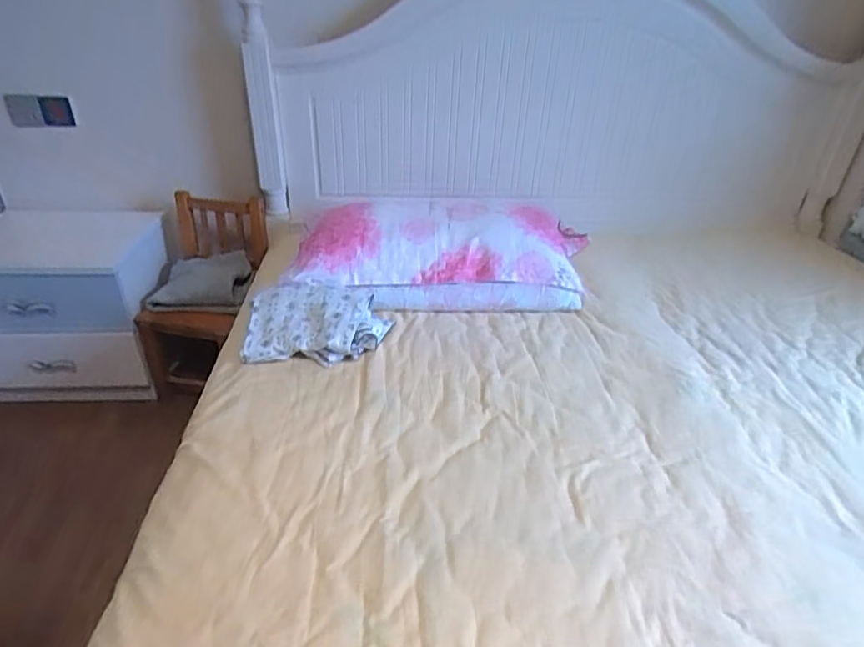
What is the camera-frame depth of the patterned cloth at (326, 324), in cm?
118.6
